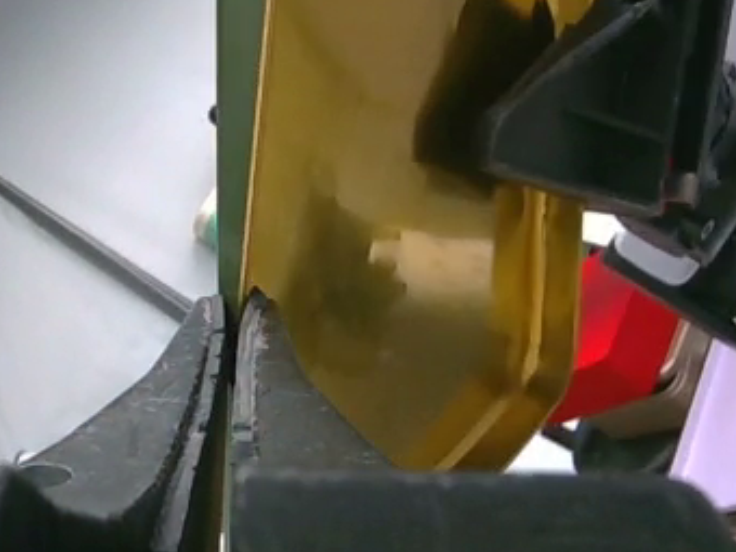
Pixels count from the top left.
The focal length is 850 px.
Q: If I'm looking through this camera, how far away is the point at (299,195)? Report lengths in millimeters. Roughly is fine.
A: Approximately 165 mm.
Q: Tell me the distance from the viewpoint to the point at (152,221). Report lengths in millimeters. Roughly is fine.
A: 2607 mm or so.
Q: What depth would a depth sensor at the camera report for the point at (520,176)? Report lengths in millimeters. Roughly is fine.
A: Around 231 mm.
Q: Which lies at the greater depth: the point at (349,457) or the point at (408,356)?
A: My answer is the point at (408,356).
